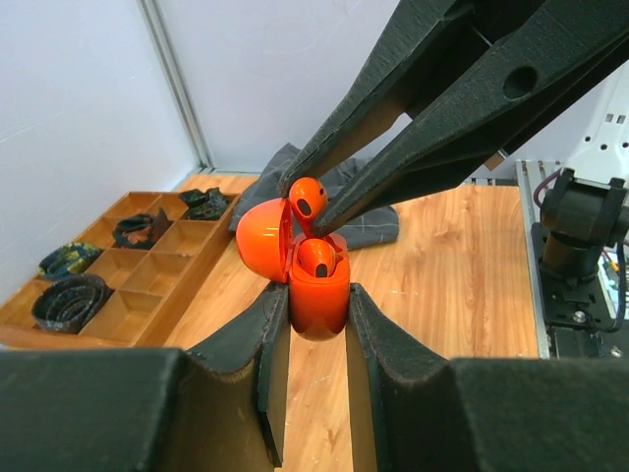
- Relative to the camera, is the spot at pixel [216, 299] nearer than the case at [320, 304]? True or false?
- false
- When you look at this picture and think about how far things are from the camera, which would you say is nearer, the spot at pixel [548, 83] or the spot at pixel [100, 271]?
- Of the spot at pixel [548, 83] and the spot at pixel [100, 271], the lower depth value goes to the spot at pixel [548, 83].
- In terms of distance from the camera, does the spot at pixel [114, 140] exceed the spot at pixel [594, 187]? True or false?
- true
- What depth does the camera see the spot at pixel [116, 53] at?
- From the viewpoint of this photo, the spot at pixel [116, 53] is 28.8 inches away.
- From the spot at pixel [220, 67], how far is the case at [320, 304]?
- The segment joining the spot at pixel [220, 67] and the case at [320, 304] has a length of 32.9 inches.
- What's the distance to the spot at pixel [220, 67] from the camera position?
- The estimated depth of the spot at pixel [220, 67] from the camera is 32.5 inches.
